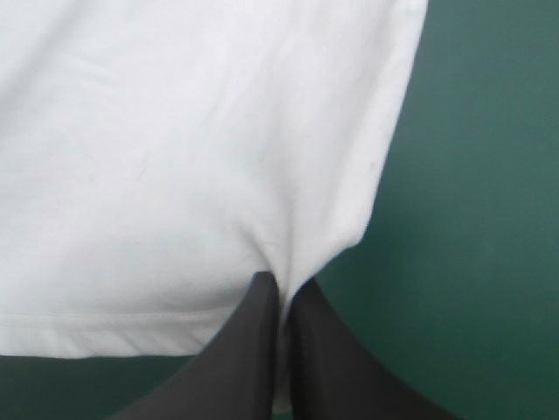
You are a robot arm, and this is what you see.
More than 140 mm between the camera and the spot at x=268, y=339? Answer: No.
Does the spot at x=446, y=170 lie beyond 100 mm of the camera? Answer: Yes.
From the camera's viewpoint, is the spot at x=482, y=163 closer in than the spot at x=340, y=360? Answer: No.
